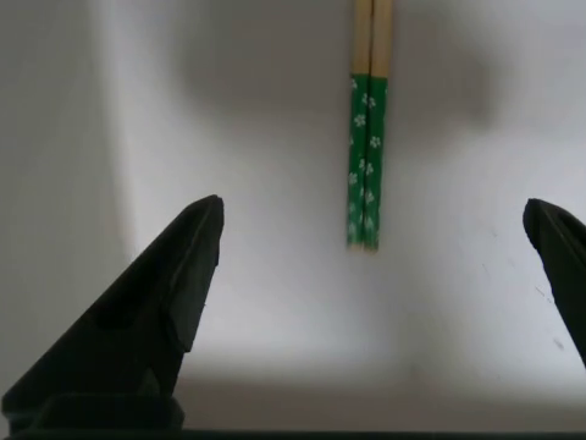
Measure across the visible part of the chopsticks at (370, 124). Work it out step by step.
Real size ≈ 1.4 cm
Endpoints: (350, 123), (384, 125)
Size in pixels = sqrt((384 - 350)^2 + (125 - 123)^2) = 34 px
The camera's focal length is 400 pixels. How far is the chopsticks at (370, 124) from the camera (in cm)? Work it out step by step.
Depth = focal length * real size / size in pixels = 400 * 1.4 / 34 = 16.5 cm
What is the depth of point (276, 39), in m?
0.159
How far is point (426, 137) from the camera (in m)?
0.172
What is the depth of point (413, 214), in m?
0.182
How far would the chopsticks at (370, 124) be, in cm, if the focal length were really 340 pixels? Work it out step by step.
Depth = focal length * real size / size in pixels = 340 * 1.4 / 34 = 14.0 cm
